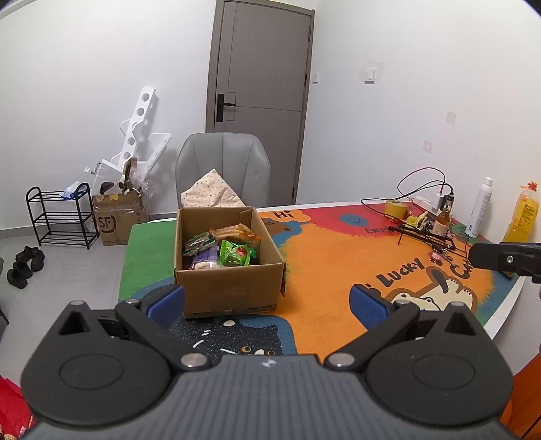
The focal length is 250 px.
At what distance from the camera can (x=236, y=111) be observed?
6.378 feet

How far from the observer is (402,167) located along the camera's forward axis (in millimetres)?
1190

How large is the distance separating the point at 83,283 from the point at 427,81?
7.730 feet

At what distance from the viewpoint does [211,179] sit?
3.939 ft

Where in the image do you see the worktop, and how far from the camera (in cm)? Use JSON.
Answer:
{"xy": [338, 257], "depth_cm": 56.1}

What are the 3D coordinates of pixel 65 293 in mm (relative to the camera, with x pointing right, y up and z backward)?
(-1333, -440, -1216)

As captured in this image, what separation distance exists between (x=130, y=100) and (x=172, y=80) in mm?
369

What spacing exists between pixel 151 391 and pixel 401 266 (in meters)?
0.613

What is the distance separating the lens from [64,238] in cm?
169.1

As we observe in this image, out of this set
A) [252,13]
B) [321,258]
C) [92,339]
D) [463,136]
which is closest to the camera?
[92,339]

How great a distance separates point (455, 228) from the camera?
0.786m

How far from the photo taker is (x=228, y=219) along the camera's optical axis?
20.38 inches

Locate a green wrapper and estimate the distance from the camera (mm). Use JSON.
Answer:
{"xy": [235, 254], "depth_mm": 424}

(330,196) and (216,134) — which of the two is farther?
(330,196)

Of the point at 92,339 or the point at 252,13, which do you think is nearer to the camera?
the point at 92,339

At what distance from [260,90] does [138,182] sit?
1245 mm

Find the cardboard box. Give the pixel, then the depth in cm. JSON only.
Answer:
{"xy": [227, 288], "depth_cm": 34.4}

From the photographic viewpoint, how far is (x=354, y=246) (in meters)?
0.614

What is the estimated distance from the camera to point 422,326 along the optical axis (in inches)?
3.08

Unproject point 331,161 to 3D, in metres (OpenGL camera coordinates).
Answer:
(0.488, 0.498, -1.854)
